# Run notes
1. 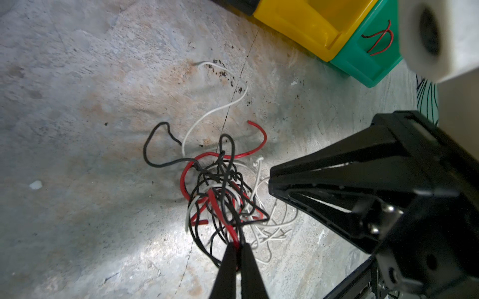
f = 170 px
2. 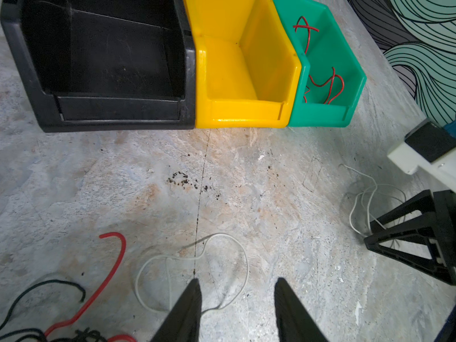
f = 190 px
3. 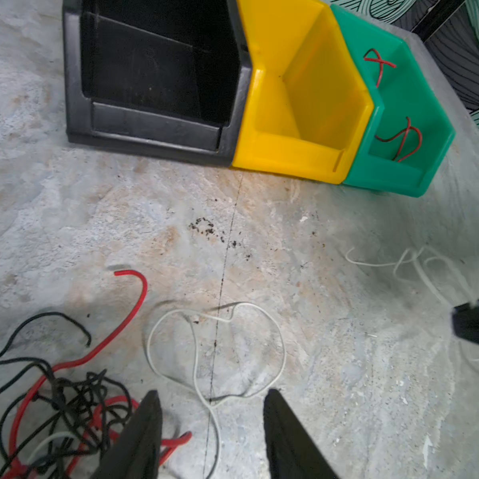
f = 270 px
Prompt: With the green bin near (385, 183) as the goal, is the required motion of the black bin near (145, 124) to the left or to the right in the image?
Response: Right.

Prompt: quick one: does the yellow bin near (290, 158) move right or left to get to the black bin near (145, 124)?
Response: Left.

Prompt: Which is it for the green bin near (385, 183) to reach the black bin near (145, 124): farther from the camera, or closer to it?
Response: Closer.

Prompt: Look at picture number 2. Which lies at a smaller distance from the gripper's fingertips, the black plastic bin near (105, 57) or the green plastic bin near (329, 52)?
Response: The black plastic bin.

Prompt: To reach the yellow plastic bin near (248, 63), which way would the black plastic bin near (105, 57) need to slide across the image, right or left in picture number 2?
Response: Right.

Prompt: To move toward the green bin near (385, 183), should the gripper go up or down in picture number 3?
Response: Up.

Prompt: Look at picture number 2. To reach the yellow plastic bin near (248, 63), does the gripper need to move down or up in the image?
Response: Up.

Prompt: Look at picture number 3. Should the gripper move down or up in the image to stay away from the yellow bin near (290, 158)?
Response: Down.

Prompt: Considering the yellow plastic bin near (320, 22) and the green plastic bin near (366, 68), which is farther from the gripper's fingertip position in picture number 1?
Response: The green plastic bin.

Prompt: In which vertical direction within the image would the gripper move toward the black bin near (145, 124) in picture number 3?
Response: Up.

